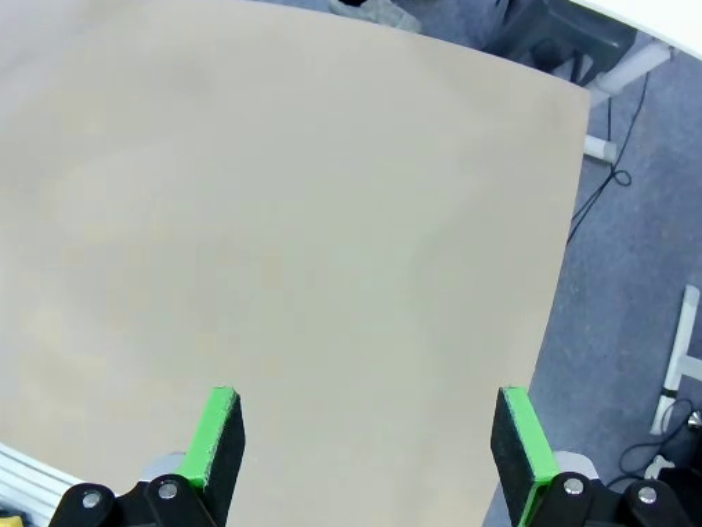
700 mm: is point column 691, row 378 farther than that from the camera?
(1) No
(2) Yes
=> (2)
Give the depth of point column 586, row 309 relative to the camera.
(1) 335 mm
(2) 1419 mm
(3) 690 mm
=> (2)
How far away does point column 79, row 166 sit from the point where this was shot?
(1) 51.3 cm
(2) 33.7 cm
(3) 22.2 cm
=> (1)
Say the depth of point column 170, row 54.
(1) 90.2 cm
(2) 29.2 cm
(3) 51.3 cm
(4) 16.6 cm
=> (3)
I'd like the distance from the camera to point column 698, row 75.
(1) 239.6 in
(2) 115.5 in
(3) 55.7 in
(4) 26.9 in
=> (3)
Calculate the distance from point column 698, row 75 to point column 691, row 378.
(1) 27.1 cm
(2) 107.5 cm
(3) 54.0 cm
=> (2)
